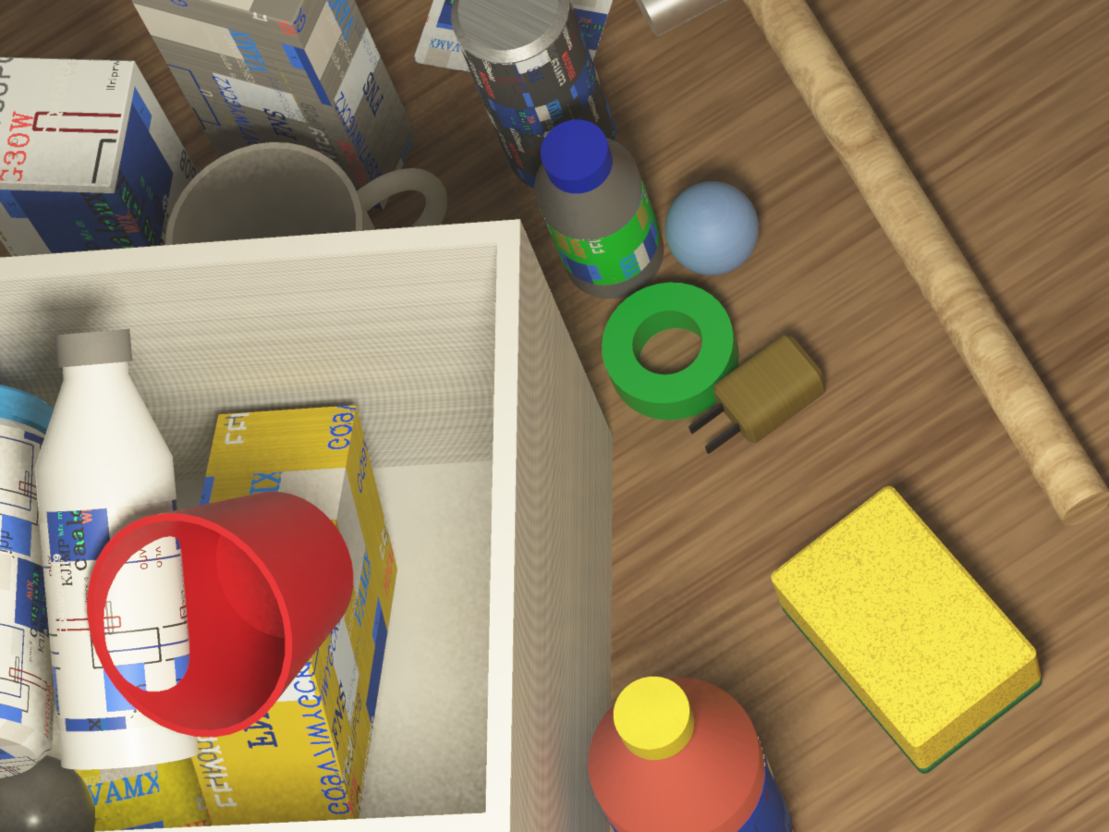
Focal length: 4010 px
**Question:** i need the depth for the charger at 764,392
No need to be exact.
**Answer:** 1.8 meters from the camera.

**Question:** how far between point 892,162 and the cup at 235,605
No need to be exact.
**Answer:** Around 0.4 meters, point to point.

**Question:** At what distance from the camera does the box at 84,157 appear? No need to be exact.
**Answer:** About 1.8 meters from the camera.

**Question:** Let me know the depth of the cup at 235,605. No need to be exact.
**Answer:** Roughly 1.6 meters.

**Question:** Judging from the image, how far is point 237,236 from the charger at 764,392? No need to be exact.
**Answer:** Roughly 0.3 meters.

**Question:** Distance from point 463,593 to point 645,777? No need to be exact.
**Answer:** I get 0.2 meters.

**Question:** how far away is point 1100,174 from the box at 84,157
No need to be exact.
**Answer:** Approximately 0.5 meters.

